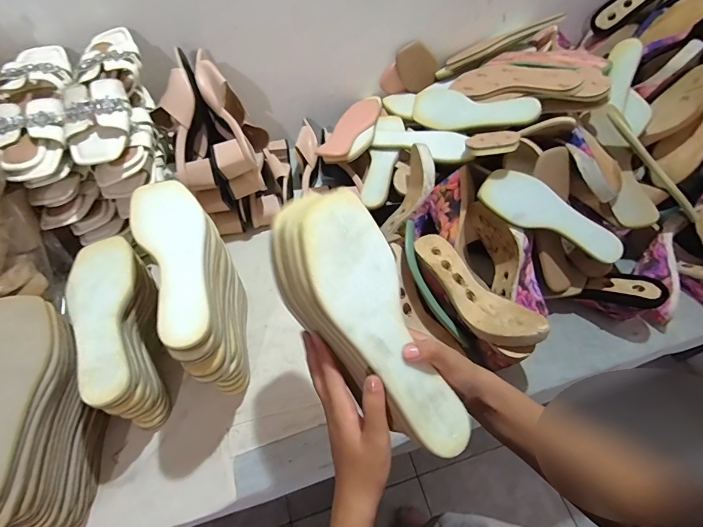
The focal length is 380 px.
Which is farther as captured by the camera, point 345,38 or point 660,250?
point 345,38

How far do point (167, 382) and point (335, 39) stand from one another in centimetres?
68.8

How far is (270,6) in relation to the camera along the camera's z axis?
2.214ft

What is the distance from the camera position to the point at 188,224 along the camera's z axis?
45.3 centimetres

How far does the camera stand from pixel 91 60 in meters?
0.557

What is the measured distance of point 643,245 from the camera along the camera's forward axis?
736 millimetres

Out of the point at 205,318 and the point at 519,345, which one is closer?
the point at 205,318

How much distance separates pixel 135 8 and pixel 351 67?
1.310ft

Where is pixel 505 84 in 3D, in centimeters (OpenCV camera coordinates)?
(28.5, -33.3, 69.8)

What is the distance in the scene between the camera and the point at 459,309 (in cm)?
56.6

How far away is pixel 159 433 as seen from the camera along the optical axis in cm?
54.0

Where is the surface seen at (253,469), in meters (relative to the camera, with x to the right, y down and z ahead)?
(-0.135, 0.283, 0.517)

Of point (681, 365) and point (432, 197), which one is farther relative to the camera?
point (681, 365)

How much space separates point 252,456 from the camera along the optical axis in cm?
52.5

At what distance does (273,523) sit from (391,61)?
1.247 metres

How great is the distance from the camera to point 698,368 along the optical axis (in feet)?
3.862

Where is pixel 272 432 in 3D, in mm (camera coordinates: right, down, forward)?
(-115, 244, 543)

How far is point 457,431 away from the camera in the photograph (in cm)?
32.5

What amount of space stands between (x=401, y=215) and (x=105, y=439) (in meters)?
0.568

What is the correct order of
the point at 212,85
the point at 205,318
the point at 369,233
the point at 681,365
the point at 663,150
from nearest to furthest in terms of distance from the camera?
1. the point at 369,233
2. the point at 205,318
3. the point at 212,85
4. the point at 663,150
5. the point at 681,365

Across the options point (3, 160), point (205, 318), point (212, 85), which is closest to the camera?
point (205, 318)

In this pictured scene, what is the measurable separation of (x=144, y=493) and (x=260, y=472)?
152mm

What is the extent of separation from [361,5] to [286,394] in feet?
2.334
